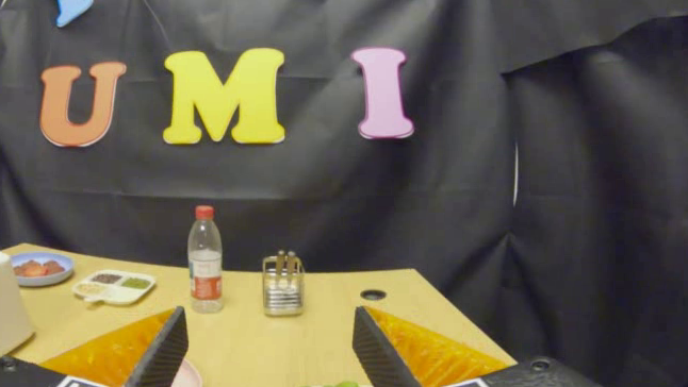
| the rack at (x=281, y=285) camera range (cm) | 58.8 |
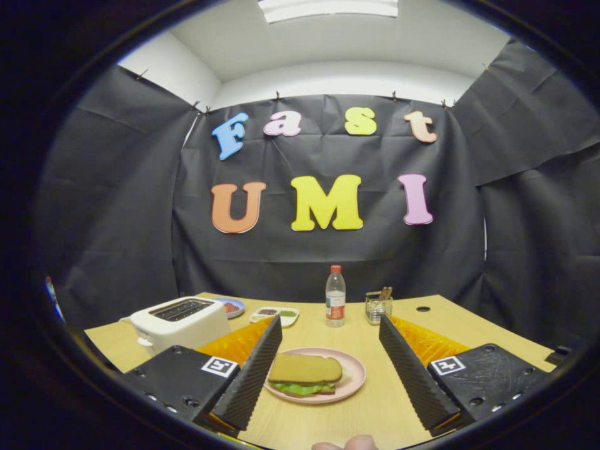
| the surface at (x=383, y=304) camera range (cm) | 54.6 |
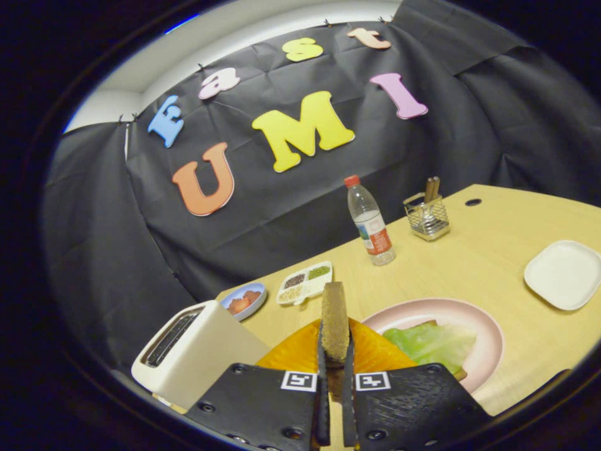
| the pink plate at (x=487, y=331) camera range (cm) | 11.2 |
